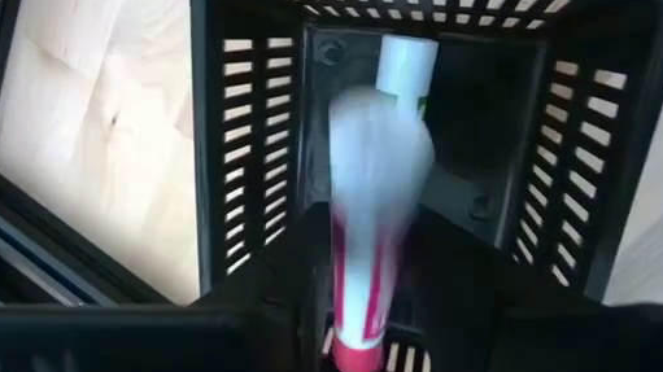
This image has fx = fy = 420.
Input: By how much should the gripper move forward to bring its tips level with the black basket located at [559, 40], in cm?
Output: 3.5 centimetres
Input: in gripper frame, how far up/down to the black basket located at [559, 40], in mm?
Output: 43 millimetres up
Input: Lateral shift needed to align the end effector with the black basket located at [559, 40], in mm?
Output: 59 millimetres right
